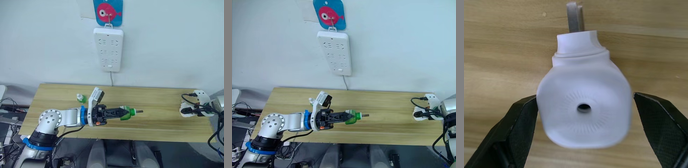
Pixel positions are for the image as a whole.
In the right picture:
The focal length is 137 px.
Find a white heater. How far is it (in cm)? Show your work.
Pixel: (584, 108)
Opposite edges: (581, 148), (588, 31)
Apparent size = sqrt((588 - 581)^2 + (148 - 31)^2) = 117 px
Actual size ≈ 7.6 cm
Distance = focal length * actual size / apparent size = 137 * 7.6 / 117 = 8.9 cm
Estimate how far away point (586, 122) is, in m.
0.085
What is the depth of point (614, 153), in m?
0.137
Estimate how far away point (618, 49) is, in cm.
10.4
